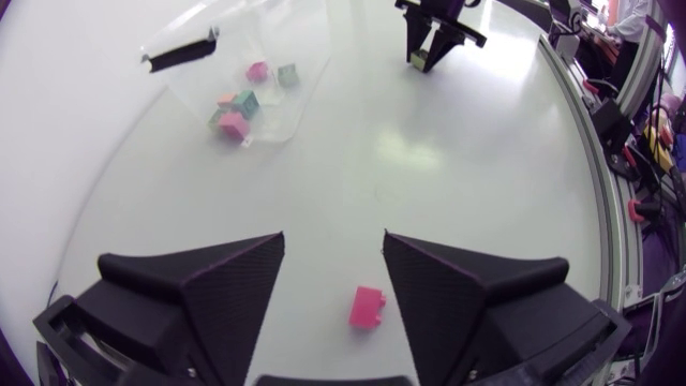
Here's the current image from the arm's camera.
| farther object (the spot at (419, 118) | the container at pixel (179, 42)) | spot at (419, 118) |
| closer to camera (the spot at (357, 228) vs the spot at (448, 73)) | spot at (357, 228) |
| range to the spot at (243, 280) (m) | 0.067 |
| the spot at (241, 256) camera depth (m) | 0.067 |
